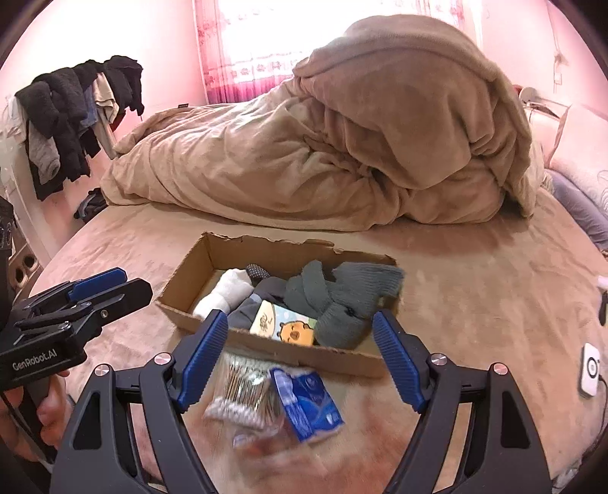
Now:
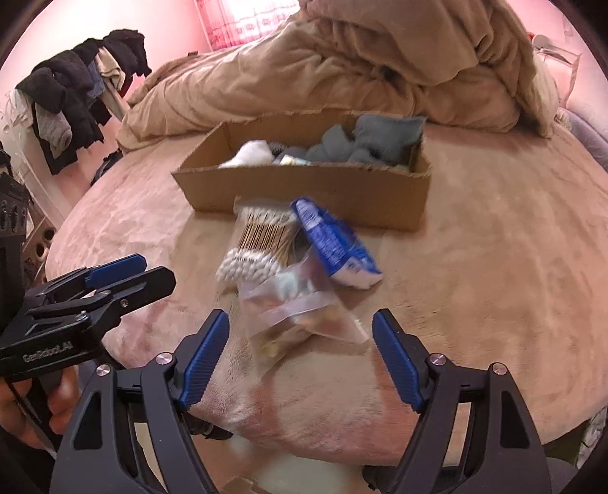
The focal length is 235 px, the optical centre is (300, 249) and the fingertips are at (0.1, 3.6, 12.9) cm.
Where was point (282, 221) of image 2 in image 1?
[260, 377]
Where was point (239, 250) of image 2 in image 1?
[224, 400]
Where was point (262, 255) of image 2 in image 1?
[244, 408]
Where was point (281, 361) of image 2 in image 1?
[264, 477]
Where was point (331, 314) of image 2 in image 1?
[301, 457]
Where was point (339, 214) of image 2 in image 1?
[311, 366]
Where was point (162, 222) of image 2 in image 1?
[145, 330]
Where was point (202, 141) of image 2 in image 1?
[183, 258]
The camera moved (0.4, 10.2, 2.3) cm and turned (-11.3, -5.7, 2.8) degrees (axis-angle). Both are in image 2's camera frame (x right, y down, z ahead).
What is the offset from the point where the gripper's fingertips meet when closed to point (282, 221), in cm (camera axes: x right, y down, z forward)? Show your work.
Match in image 1: (260, 377)
Lens distortion: too large to triangulate
Estimated depth ≈ 19.1 cm
Right of the camera = (x - centre x) * depth / focal length = (282 - 300) * 19.1 / 235 = -1.5 cm
Down from the camera = (y - centre y) * depth / focal length = (221 - 249) * 19.1 / 235 = -2.3 cm
From the fingertips = (right, down, depth) - fingertips = (-1.5, -2.3, 19.1) - (0.1, 3.6, 12.9) = (-1.6, -5.9, 6.2) cm
Between the fingers? no
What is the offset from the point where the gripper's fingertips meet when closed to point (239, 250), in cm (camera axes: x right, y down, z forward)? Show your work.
Match in image 1: (224, 400)
Lens distortion: too large to triangulate
Estimated depth ≈ 17.8 cm
Right of the camera = (x - centre x) * depth / focal length = (239 - 300) * 17.8 / 235 = -4.6 cm
Down from the camera = (y - centre y) * depth / focal length = (250 - 249) * 17.8 / 235 = 0.1 cm
From the fingertips = (right, down, depth) - fingertips = (-4.6, 0.1, 17.8) - (0.1, 3.6, 12.9) = (-4.7, -3.5, 4.9) cm
Between the fingers? no
